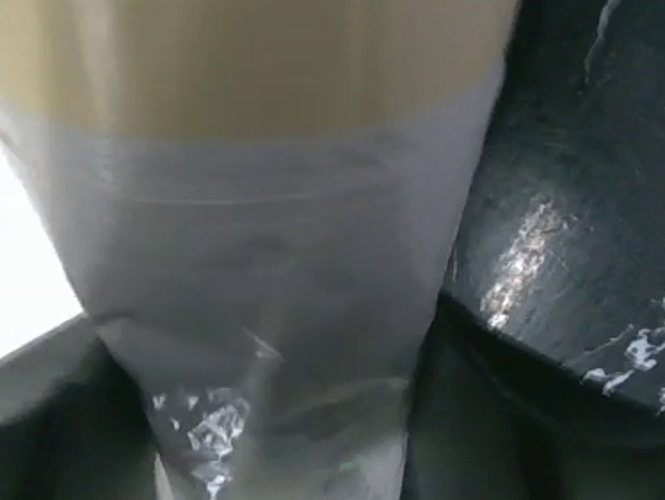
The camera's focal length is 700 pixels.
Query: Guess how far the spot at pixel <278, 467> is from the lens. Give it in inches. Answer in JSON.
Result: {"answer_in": 4.6}
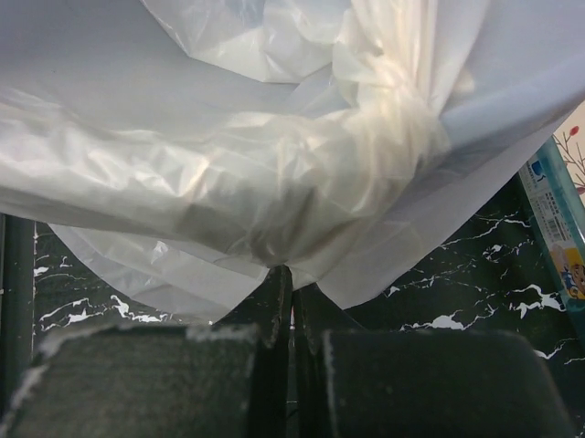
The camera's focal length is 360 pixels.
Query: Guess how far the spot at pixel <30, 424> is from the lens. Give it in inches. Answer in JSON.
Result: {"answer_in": 1.1}
